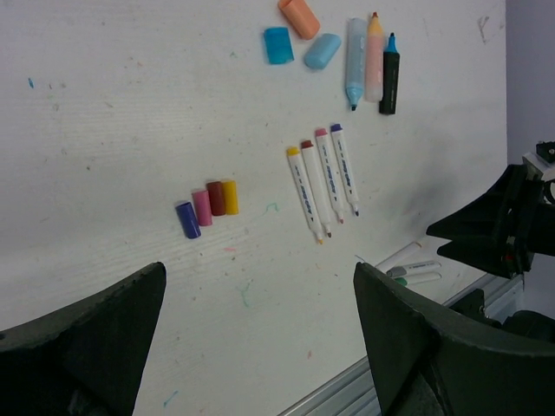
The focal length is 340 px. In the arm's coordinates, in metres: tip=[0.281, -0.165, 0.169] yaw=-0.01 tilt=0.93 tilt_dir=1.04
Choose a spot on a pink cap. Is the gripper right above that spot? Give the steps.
Pink cap: pixel (201, 198)
Going straight down, the gripper lands at: (162, 228)
Gap right in the image ≈ 0.032 m
Gap up in the image ≈ 0.024 m
Image right, in the arm's axes = (cos(yaw), sin(yaw)) = (cos(-0.01), sin(-0.01)) = (1.000, -0.010)
Image up, in the arm's axes = (-sin(yaw), cos(yaw)) = (0.010, 1.000)
Move = gap right × image right + gap up × image up = 0.032 × (1.000, -0.010) + 0.024 × (0.010, 1.000) = (0.032, 0.024) m
Goal = tip + move = (0.281, -0.165) + (0.032, 0.024) = (0.313, -0.141) m
Length of the move = √(0.032² + 0.024²) = 0.040 m
Lined up (within 0.02 m)? 0.040 ≥ 0.02, so no
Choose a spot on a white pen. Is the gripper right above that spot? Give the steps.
White pen: pixel (296, 159)
Going straight down, the gripper lands at: (162, 228)
Gap right in the image ≈ 0.132 m
Gap up in the image ≈ 0.063 m
Image right, in the arm's axes = (cos(yaw), sin(yaw)) = (cos(-0.01), sin(-0.01)) = (1.000, -0.010)
Image up, in the arm's axes = (-sin(yaw), cos(yaw)) = (0.010, 1.000)
Move = gap right × image right + gap up × image up = 0.132 × (1.000, -0.010) + 0.063 × (0.010, 1.000) = (0.133, 0.062) m
Goal = tip + move = (0.281, -0.165) + (0.133, 0.062) = (0.414, -0.103) m
Length of the move = √(0.133² + 0.062²) = 0.147 m
Lined up (within 0.02 m)? 0.147 ≥ 0.02, so no
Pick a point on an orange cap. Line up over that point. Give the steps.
Orange cap: pixel (310, 28)
Going straight down, the gripper lands at: (162, 228)
Gap right in the image ≈ 0.142 m
Gap up in the image ≈ 0.193 m
Image right, in the arm's axes = (cos(yaw), sin(yaw)) = (cos(-0.01), sin(-0.01)) = (1.000, -0.010)
Image up, in the arm's axes = (-sin(yaw), cos(yaw)) = (0.010, 1.000)
Move = gap right × image right + gap up × image up = 0.142 × (1.000, -0.010) + 0.193 × (0.010, 1.000) = (0.144, 0.192) m
Goal = tip + move = (0.281, -0.165) + (0.144, 0.192) = (0.425, 0.027) m
Length of the move = √(0.144² + 0.192²) = 0.240 m
Lined up already (within 0.02 m)? 0.240 ≥ 0.02, so no
